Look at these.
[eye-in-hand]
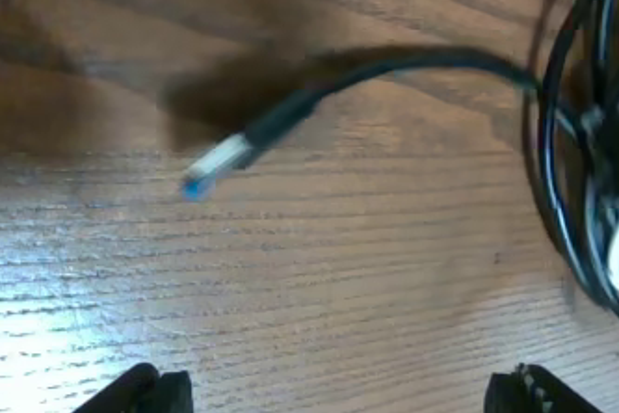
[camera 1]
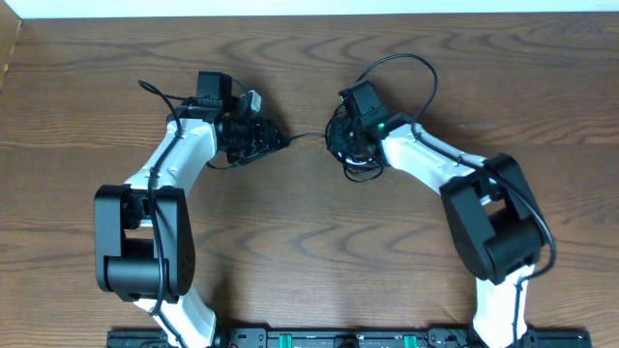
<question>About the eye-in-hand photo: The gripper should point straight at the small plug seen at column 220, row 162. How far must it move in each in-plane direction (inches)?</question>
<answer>Roughly 1.0 inches left and 0.6 inches up.</answer>
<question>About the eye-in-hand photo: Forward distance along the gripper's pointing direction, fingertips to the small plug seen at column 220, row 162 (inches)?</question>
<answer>Something like 2.2 inches.</answer>
